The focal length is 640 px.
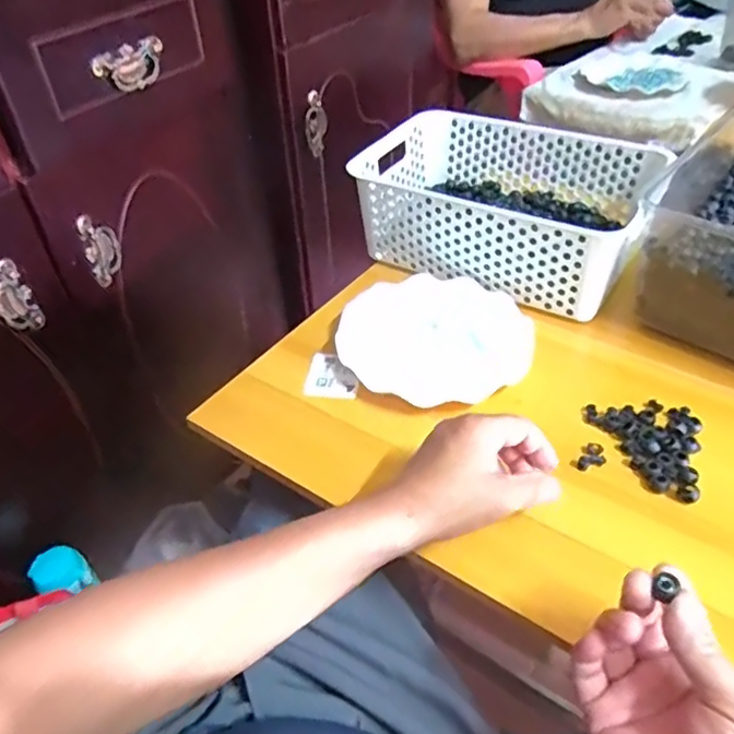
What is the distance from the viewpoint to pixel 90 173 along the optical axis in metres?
0.69

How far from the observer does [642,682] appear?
352 mm

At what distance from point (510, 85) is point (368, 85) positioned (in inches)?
14.39

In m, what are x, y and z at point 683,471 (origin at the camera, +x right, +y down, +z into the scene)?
(0.247, 0.081, 0.499)

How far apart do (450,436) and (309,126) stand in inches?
24.23

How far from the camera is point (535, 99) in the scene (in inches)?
44.63

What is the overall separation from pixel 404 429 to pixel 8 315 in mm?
440

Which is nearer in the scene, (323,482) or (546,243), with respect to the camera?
(323,482)

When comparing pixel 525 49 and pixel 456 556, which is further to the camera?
pixel 525 49

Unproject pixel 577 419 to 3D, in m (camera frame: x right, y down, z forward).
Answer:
(0.183, 0.046, 0.557)

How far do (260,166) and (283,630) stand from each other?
711 mm

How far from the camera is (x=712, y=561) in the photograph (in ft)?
1.50

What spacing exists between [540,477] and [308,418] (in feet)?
0.68

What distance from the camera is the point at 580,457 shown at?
521mm

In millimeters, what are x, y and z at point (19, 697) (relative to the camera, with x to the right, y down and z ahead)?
(-164, 156, 302)

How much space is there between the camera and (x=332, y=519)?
400mm

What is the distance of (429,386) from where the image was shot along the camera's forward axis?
58.4cm

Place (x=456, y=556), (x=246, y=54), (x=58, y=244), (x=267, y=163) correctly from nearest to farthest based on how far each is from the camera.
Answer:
(x=456, y=556) → (x=58, y=244) → (x=246, y=54) → (x=267, y=163)

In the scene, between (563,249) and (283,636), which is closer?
(283,636)

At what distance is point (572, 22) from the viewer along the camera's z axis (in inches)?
49.69

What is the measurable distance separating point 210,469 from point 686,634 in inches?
33.72

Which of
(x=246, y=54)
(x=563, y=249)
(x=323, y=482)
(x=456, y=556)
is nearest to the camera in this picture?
(x=456, y=556)

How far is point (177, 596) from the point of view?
352 millimetres
